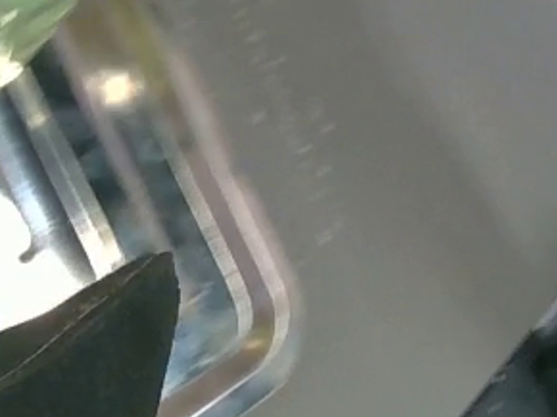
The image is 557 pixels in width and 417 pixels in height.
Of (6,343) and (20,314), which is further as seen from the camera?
(20,314)

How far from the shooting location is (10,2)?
19.8 cm

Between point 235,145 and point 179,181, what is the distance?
3.5 centimetres

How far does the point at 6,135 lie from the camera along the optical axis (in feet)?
0.908

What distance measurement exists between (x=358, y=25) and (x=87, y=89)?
6.37 inches

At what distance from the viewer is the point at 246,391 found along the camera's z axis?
29.9 cm

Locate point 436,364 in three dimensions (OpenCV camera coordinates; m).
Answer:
(0.079, 0.077, 0.371)

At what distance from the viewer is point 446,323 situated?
1.252 ft

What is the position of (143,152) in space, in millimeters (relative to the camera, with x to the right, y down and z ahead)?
(-53, -22, 306)

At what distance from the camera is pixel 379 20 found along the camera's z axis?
0.409 meters

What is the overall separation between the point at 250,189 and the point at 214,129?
3.1 cm

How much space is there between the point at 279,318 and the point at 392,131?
0.131 metres

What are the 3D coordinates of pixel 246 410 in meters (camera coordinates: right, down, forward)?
(-0.012, 0.078, 0.297)

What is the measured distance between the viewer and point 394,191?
38.3 centimetres

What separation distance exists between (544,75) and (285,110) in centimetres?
23.2

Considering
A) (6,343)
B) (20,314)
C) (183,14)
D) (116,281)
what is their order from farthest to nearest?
(183,14) > (20,314) > (116,281) > (6,343)

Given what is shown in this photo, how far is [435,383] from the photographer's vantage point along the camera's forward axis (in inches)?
14.46

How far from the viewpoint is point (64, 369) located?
102 millimetres

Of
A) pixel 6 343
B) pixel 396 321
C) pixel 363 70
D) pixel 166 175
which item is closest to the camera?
pixel 6 343

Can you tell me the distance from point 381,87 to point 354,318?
12.7 cm

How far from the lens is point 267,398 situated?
1.025 ft

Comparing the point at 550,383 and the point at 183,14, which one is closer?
the point at 183,14

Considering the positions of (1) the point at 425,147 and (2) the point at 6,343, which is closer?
(2) the point at 6,343
